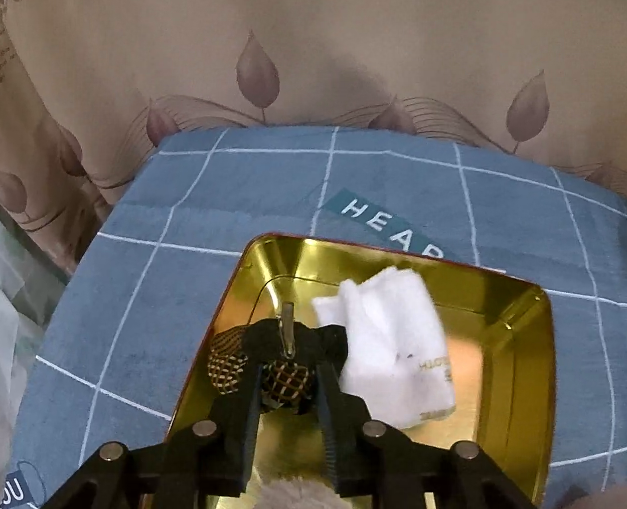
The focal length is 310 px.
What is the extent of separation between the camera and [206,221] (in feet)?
0.797

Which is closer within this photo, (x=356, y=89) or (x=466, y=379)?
(x=466, y=379)

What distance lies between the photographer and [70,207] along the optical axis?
0.405 metres

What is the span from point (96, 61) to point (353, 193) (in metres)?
0.318

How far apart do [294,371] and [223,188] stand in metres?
0.198

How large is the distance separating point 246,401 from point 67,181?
52.3 centimetres

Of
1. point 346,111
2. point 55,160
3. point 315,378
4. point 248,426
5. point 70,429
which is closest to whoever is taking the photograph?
point 248,426

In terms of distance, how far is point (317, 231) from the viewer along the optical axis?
0.756ft

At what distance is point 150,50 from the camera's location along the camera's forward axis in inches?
9.62

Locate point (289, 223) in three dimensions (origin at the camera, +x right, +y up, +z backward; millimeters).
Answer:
(-18, 24, -237)

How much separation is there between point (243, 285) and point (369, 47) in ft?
0.763

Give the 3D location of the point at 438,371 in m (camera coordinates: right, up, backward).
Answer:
(0.060, -0.053, -0.129)

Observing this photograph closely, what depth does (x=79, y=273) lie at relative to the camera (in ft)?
0.697

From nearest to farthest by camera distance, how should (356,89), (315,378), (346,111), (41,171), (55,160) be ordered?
(315,378) → (356,89) → (346,111) → (41,171) → (55,160)

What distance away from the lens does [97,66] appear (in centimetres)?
23.4

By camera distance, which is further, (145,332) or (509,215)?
(509,215)

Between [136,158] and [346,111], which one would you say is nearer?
[346,111]

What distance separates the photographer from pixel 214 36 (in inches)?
9.23

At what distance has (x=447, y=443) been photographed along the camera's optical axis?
0.137 m

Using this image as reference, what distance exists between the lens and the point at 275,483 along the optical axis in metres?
0.119

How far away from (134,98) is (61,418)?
354 mm

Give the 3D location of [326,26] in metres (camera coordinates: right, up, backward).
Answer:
(0.017, 0.202, -0.217)

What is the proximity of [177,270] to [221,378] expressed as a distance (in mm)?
121
